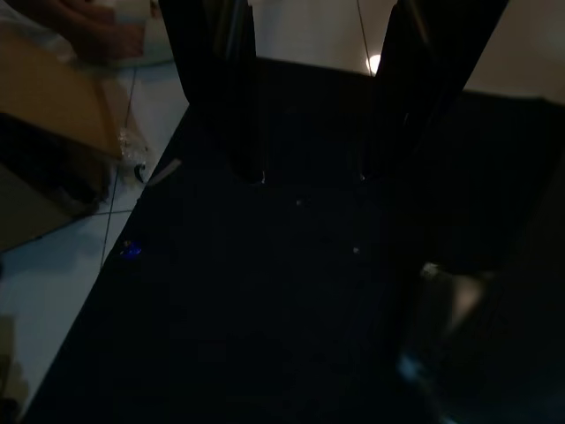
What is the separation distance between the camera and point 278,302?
1.885 ft

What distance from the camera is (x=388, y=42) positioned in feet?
0.249

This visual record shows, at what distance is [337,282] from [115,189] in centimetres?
50.2

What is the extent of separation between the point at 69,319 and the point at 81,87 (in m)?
0.495

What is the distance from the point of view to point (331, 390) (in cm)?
49.9

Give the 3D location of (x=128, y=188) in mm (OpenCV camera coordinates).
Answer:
(-319, -61, 730)

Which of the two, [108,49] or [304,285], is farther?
[108,49]

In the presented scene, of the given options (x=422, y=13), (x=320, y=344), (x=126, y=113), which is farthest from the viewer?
(x=126, y=113)

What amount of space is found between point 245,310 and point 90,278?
1.041 ft

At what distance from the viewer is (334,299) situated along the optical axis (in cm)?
56.8

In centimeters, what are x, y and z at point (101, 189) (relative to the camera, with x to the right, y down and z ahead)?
(-38.1, -6.0, 74.0)

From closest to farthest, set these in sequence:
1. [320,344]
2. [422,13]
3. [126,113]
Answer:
1. [422,13]
2. [320,344]
3. [126,113]

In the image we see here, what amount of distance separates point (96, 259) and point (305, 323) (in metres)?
0.426

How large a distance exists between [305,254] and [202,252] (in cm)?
18.9

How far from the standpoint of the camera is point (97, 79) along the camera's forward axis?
2.918 feet

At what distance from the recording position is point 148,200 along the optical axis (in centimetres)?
73.0

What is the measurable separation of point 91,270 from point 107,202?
0.147 m

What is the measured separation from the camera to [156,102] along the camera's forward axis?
0.814 metres

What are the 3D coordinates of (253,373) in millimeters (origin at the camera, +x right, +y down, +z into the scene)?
(-40, 239, 533)

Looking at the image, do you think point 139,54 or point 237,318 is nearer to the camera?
point 237,318

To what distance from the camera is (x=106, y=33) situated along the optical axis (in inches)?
32.41

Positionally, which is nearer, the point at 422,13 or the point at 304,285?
the point at 422,13

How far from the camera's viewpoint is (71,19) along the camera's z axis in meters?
0.807
